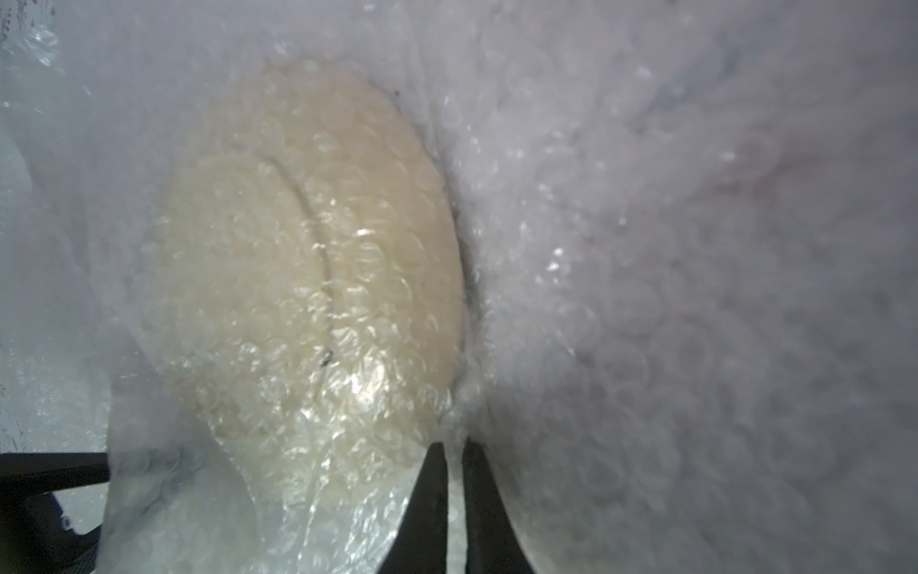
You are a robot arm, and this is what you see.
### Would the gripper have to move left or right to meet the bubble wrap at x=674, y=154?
Right

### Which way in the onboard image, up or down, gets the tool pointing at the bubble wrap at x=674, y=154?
Up

